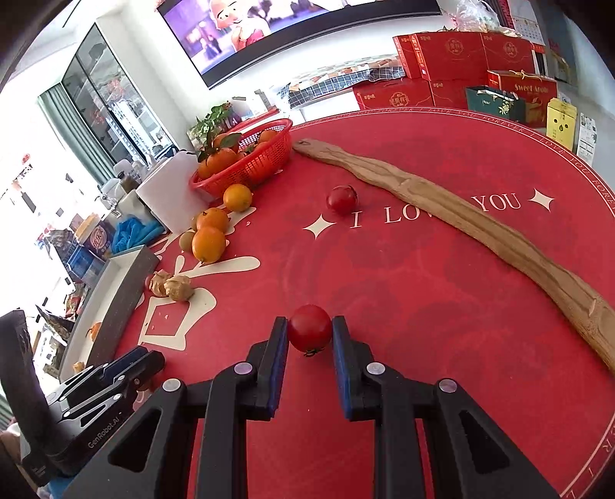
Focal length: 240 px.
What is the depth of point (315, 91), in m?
1.208
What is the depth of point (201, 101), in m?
1.561
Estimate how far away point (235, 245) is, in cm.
23.2
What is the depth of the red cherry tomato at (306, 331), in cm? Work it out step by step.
Actual span ≈ 2.3 cm
Edges: (294, 346), (325, 311)
Span in the image = √((325 - 294)² + (346 - 311)²) = 47 px
Distance = focal length · actual span / span in the image = 240 · 2.3 / 47 = 11.7 cm
